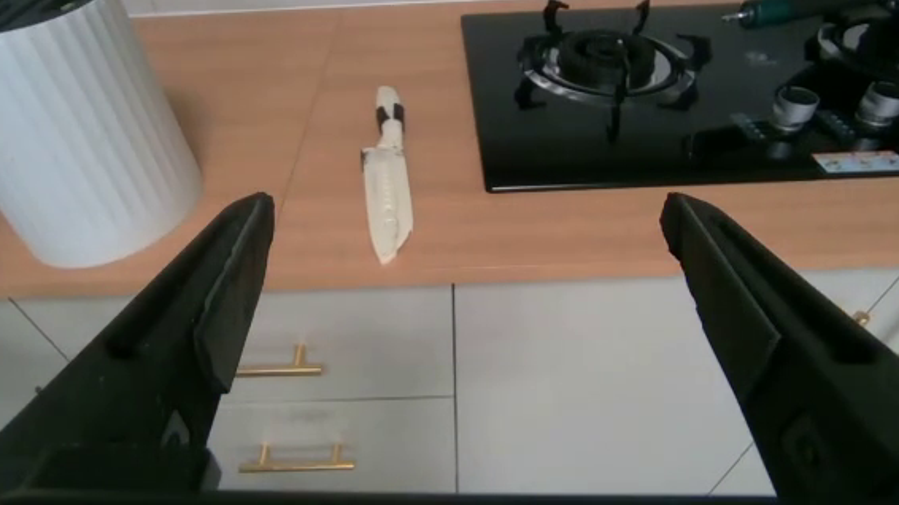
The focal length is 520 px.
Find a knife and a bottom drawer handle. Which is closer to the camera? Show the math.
Knife: pixel (383, 164), depth ≈ 50.6 cm
Bottom drawer handle: pixel (337, 464), depth ≈ 69.4 cm
Comparison: 50.6 < 69.4
Answer: knife
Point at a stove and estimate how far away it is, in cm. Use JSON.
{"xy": [642, 97], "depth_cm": 59.6}
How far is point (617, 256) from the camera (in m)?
0.434
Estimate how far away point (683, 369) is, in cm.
56.9
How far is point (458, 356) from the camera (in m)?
0.543
